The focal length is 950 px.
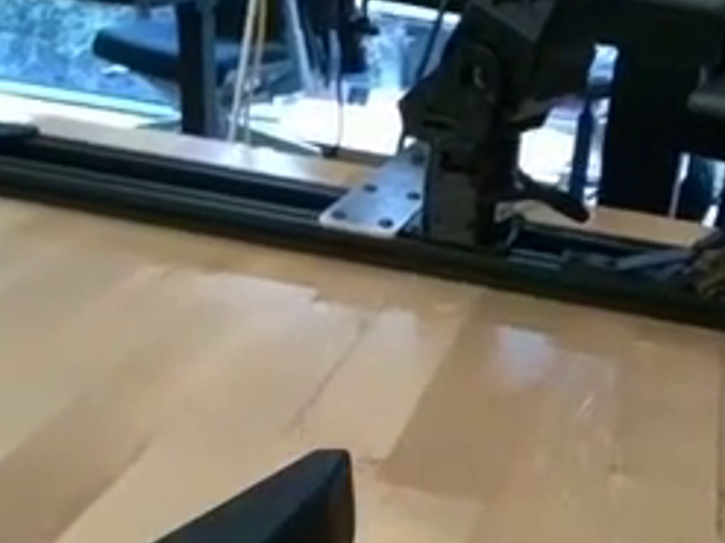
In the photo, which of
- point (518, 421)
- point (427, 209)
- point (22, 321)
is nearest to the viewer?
point (518, 421)

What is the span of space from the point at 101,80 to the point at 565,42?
3.006 m

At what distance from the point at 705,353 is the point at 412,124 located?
0.210 metres

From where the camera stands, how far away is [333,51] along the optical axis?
9.648ft

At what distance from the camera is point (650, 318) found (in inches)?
21.18

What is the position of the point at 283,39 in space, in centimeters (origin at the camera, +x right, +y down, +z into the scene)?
(-21.2, -66.0, 284.0)

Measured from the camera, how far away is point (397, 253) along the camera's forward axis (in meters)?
0.581

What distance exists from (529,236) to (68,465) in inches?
12.64

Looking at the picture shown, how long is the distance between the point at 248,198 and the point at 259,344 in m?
0.187

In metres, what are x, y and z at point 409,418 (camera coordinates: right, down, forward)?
(0.023, 0.067, 0.436)

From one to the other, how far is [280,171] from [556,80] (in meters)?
0.237

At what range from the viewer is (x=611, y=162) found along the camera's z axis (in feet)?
2.860

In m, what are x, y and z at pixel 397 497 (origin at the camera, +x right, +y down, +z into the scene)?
(0.015, 0.091, 0.381)

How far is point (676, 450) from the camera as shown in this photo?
416mm

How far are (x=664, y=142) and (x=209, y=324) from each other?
509 millimetres

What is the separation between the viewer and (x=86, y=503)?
37.5 centimetres

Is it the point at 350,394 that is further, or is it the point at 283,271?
the point at 283,271

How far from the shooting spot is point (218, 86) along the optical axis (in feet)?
7.959

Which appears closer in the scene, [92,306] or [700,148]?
[92,306]

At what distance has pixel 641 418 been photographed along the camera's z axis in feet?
1.449

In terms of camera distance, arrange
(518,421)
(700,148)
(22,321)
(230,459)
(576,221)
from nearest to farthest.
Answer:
(230,459) → (518,421) → (22,321) → (576,221) → (700,148)

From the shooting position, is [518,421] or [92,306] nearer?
[518,421]

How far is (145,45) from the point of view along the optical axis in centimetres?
282.8
